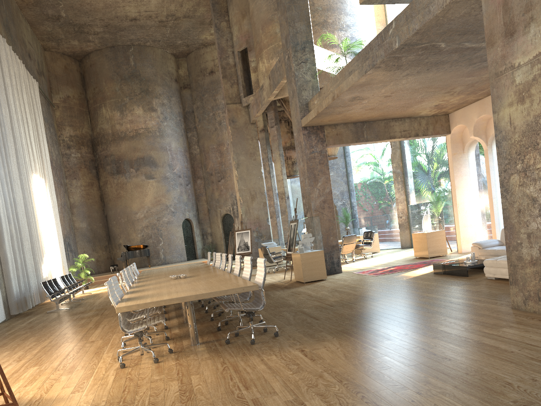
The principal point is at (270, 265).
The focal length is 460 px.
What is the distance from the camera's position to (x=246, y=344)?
18.9 ft

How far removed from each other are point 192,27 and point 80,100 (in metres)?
6.99

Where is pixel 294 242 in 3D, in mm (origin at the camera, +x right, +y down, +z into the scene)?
(2563, -2441, 49499)

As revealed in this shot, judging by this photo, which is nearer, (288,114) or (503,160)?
(503,160)

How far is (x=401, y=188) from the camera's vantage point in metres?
17.2

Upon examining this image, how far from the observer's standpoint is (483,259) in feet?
32.5

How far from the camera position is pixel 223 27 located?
18.2 metres

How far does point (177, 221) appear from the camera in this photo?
24.6 meters

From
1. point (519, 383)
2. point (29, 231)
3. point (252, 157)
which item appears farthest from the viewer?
point (252, 157)

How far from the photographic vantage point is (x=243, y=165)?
18.5 meters

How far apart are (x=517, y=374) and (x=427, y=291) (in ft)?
14.1

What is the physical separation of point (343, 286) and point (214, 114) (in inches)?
718

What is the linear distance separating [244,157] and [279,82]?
4826 mm

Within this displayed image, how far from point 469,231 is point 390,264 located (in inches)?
99.5

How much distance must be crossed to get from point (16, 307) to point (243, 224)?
29.3ft

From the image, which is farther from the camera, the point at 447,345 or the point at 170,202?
the point at 170,202

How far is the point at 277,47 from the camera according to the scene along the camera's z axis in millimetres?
15205

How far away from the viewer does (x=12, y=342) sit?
836 centimetres

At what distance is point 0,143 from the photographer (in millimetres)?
13009

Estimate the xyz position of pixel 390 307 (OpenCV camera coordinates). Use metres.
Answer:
(1.76, 0.62, 6.81)

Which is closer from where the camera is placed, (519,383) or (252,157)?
(519,383)

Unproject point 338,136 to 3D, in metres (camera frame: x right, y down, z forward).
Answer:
(1.76, -3.35, 12.04)

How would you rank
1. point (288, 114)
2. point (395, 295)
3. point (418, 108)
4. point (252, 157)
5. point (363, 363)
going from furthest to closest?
point (252, 157)
point (288, 114)
point (418, 108)
point (395, 295)
point (363, 363)
